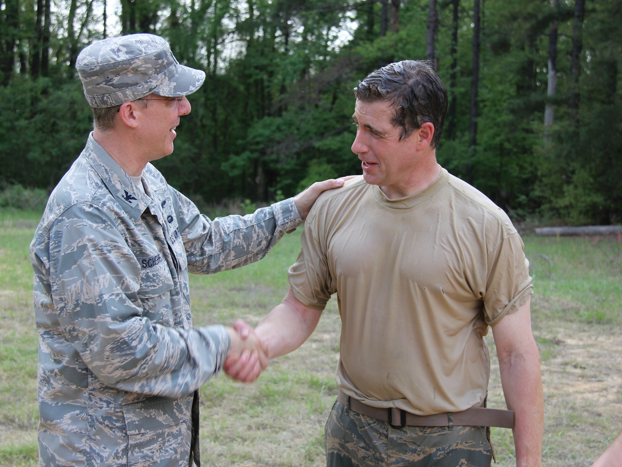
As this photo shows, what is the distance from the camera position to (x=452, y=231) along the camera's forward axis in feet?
7.66

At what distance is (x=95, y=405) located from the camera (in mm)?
2129

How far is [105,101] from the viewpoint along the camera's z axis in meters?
2.24

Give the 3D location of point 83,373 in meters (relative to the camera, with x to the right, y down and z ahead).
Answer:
(-0.82, 0.50, 2.12)

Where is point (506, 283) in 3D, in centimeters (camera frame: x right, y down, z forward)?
(74, 19, 227)

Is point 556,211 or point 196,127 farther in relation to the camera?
point 196,127

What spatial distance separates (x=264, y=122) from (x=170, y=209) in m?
27.9

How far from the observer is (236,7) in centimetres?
2993

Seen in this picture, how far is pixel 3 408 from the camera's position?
491cm

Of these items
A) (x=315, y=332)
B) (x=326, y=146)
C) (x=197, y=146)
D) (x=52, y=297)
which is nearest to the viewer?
(x=52, y=297)

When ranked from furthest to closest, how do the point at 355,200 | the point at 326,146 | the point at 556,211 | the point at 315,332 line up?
the point at 326,146 → the point at 556,211 → the point at 315,332 → the point at 355,200

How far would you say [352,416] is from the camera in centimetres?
247

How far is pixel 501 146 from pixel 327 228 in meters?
29.0

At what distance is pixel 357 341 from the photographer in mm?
2450

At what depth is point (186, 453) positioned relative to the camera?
240 cm

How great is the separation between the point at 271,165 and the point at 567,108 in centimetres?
1383

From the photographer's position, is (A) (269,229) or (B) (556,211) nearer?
(A) (269,229)

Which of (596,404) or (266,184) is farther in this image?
(266,184)

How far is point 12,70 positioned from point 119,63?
1335 inches

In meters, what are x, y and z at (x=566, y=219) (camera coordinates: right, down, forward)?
(9.05, -0.48, 21.38)

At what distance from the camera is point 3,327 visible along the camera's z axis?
281 inches

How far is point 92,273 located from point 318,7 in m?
23.4

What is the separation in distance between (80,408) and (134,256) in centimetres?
59
